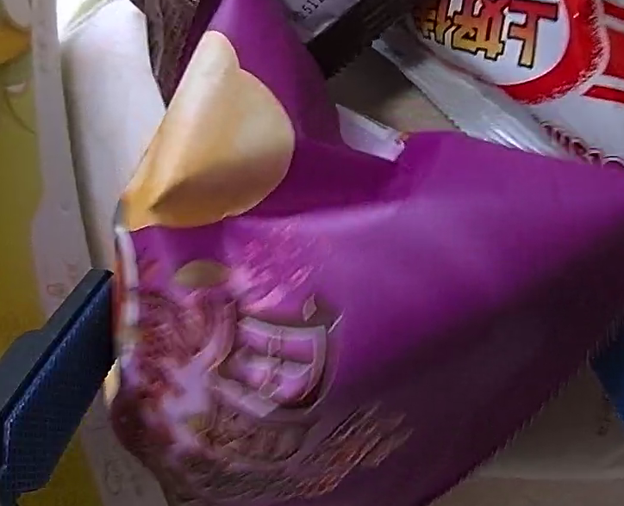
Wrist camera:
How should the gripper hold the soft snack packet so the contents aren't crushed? Pinch it gently by an edge
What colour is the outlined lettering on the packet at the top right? Yellow
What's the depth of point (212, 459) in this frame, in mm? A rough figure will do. 81 millimeters
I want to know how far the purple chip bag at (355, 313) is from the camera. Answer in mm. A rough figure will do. 68 millimeters
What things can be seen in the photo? Several snack packets and dark gripper fingers
